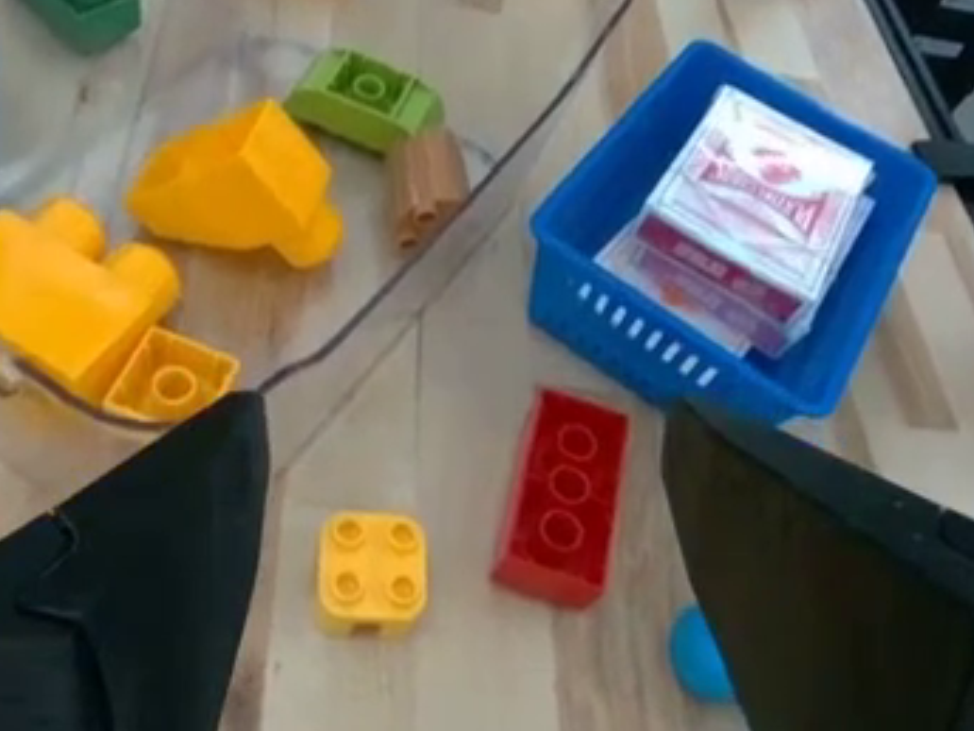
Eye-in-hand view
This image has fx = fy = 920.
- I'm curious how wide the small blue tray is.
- 11.7 centimeters
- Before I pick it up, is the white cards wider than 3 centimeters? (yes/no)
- yes
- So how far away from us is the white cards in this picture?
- 33.2 centimeters
